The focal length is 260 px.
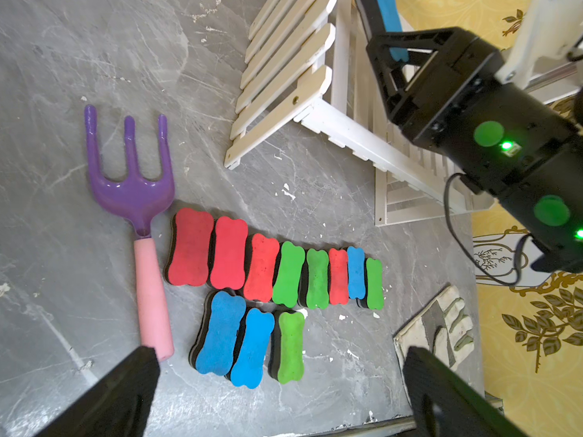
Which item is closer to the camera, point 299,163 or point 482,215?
point 299,163

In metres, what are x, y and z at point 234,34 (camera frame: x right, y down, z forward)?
(-0.080, -0.236, 0.352)

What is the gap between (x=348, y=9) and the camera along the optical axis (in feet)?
0.941

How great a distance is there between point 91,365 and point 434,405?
25.3 cm

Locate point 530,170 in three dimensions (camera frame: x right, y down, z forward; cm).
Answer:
(14.0, -2.7, 16.4)

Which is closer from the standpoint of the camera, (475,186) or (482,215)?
(475,186)

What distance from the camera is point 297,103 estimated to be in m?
0.208

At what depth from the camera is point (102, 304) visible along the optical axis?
221mm

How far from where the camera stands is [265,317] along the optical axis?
0.977 ft

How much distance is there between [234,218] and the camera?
0.312m

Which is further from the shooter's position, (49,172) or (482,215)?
(482,215)

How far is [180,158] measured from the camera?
0.282 m

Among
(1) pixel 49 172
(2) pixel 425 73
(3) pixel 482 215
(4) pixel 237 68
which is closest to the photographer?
(2) pixel 425 73

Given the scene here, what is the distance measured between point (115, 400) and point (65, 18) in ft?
1.058

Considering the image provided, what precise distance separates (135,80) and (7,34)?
0.098 meters

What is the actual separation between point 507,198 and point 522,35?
0.311 feet

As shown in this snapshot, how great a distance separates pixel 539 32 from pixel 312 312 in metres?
0.324

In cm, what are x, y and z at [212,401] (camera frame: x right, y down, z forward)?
(-8.1, 17.5, 26.8)

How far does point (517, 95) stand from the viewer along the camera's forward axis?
0.172m

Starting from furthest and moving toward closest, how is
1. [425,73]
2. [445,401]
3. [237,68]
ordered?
[237,68]
[425,73]
[445,401]

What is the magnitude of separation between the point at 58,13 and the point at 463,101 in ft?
1.163

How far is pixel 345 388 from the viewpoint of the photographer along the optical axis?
37.5 centimetres

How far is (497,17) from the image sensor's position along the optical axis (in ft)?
1.949
